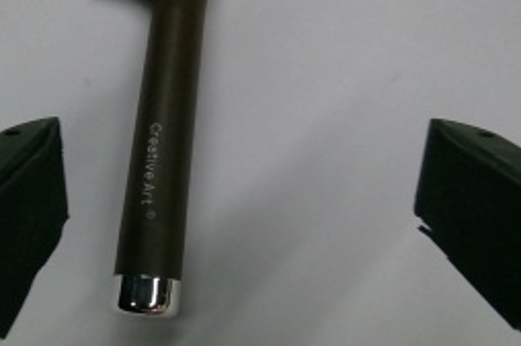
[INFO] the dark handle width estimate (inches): 0.7
